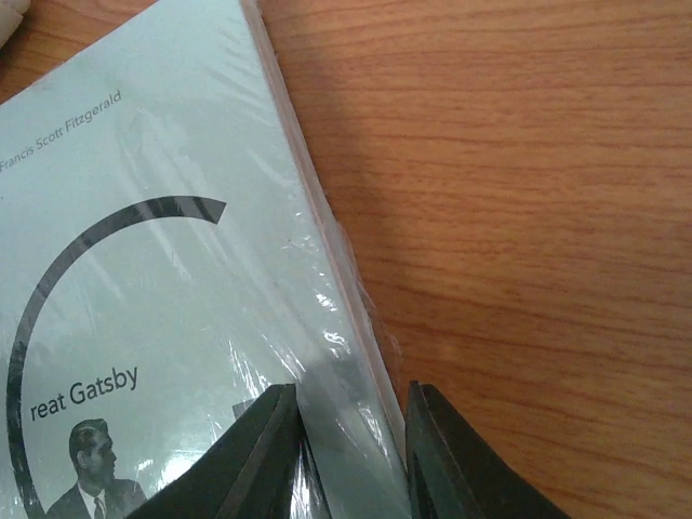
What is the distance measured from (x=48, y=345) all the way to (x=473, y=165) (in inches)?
4.99

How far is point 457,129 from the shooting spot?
104 millimetres

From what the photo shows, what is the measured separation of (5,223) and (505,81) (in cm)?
15.0

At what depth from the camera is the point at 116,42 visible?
120mm

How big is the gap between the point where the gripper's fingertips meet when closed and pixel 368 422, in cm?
1.0

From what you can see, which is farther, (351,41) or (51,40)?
(51,40)

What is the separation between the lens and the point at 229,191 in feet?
0.34

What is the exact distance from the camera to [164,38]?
114 mm

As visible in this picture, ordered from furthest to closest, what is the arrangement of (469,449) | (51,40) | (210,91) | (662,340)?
(51,40)
(210,91)
(662,340)
(469,449)

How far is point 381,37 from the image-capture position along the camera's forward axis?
0.11 meters

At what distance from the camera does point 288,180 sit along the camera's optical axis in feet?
0.32

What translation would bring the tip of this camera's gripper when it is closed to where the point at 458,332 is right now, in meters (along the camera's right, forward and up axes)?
(0.025, 0.004, 0.017)

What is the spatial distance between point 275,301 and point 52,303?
7.4 cm

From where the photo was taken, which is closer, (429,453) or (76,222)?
(429,453)

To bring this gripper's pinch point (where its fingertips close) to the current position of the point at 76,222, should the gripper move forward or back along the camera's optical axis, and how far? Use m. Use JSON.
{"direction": "forward", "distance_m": 0.025}

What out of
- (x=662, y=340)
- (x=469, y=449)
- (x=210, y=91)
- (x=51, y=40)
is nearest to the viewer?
(x=469, y=449)

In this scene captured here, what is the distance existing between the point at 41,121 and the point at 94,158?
0.085ft

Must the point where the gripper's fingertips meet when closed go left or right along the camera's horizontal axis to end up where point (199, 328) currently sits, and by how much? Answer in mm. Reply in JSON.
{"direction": "left", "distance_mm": 37}

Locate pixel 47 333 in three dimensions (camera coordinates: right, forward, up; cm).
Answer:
(-8.7, 12.1, -2.2)

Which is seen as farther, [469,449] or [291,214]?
[291,214]

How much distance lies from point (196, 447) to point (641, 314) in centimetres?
10.4

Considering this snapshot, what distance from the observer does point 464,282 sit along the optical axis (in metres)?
0.10

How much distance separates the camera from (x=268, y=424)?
75 mm

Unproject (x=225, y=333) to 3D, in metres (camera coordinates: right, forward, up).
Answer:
(-0.029, 0.100, -0.018)

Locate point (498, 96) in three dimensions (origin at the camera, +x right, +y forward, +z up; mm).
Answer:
(37, 101, 39)

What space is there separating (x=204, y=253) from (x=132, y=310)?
2.7 cm

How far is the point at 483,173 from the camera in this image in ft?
0.33
